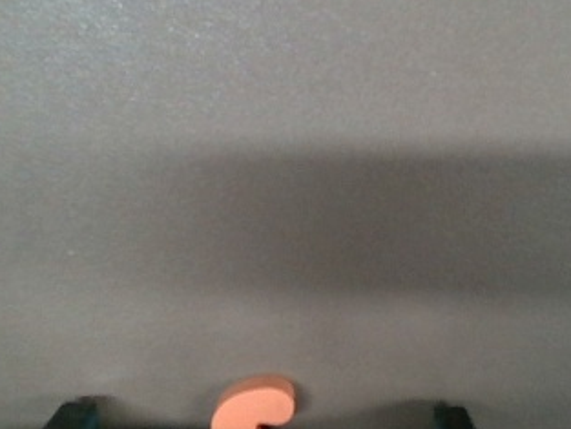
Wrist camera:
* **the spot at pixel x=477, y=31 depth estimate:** 5.5 inches.
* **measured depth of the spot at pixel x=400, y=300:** 5.9 inches.
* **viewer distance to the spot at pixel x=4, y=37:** 5.7 inches.
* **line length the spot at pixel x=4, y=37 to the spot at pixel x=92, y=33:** 0.7 inches.
